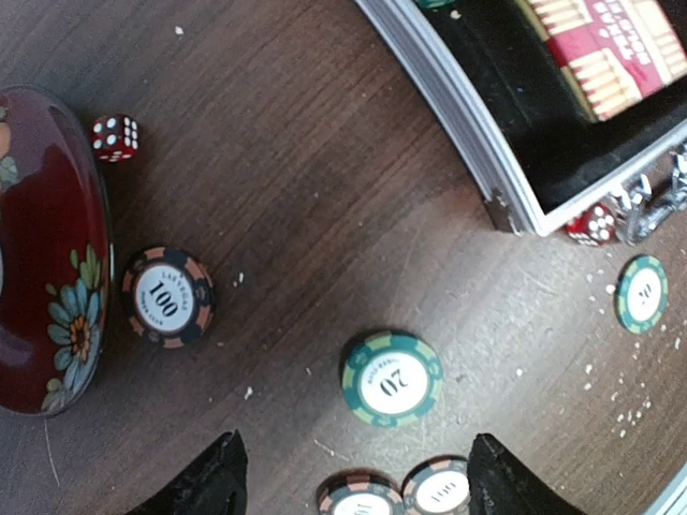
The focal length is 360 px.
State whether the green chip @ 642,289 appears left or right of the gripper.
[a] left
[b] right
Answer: [b] right
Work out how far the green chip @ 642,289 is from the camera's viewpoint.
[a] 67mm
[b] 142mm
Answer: [b] 142mm
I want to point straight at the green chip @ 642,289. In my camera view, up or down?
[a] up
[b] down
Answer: [a] up
